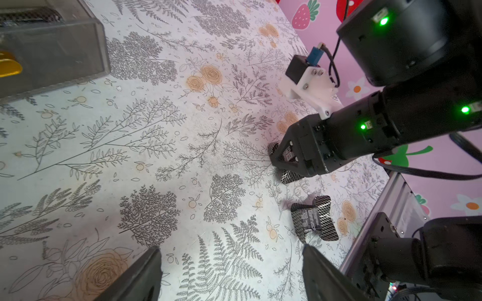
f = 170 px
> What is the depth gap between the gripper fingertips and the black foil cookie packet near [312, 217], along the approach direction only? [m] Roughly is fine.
about 0.13 m
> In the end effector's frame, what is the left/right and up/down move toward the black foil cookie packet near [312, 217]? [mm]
right by 120 mm and down by 111 mm
